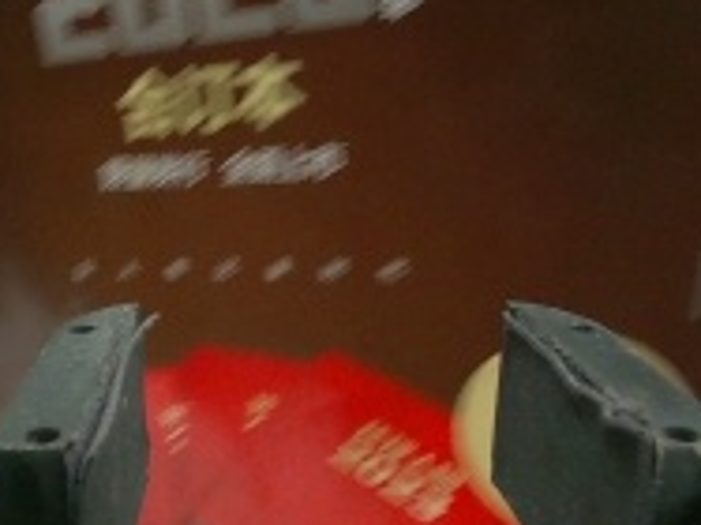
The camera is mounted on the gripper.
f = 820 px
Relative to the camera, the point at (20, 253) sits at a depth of 0.199 metres.
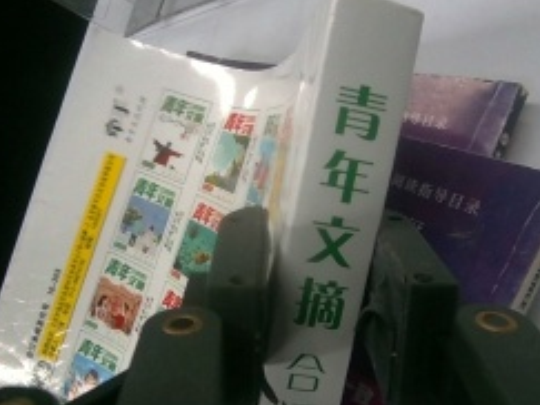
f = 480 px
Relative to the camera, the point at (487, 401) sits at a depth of 0.059 metres.
